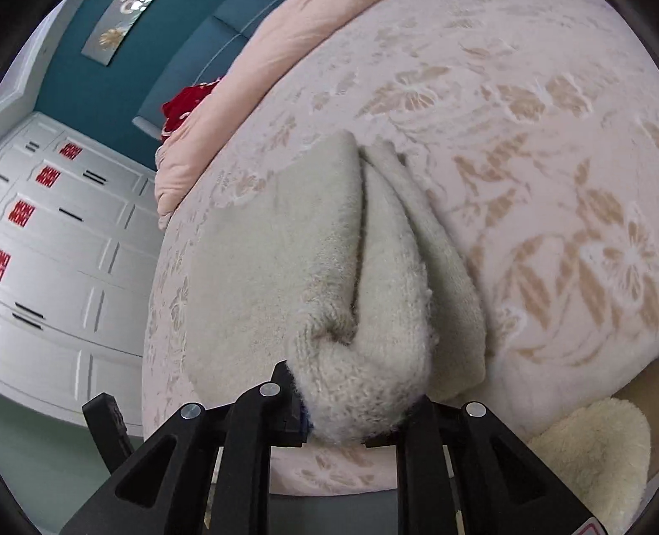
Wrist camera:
<question>The spot at pixel 185,185 and the spot at pixel 156,108: which one is nearer to the camera?</question>
<answer>the spot at pixel 185,185</answer>
<question>How much farther than the spot at pixel 414,276 is the spot at pixel 464,308 from the camera? [metres]</question>
<answer>about 0.024 m</answer>
<question>Compute the norm of the vector from the spot at pixel 185,185 to the spot at pixel 117,328. [metres]</question>
<answer>about 0.907 m</answer>
<question>What's the spatial distance between the spot at pixel 491,218 and the spot at pixel 156,108? [metres]</question>
<answer>about 2.116 m</answer>
<question>Of the spot at pixel 546,244 and the spot at pixel 117,328, which sits deeper in the scene?</question>
<answer>the spot at pixel 117,328</answer>
<question>Find the distance between the spot at pixel 414,276 and the spot at pixel 464,308. [metres]</question>
<answer>about 0.048 m</answer>
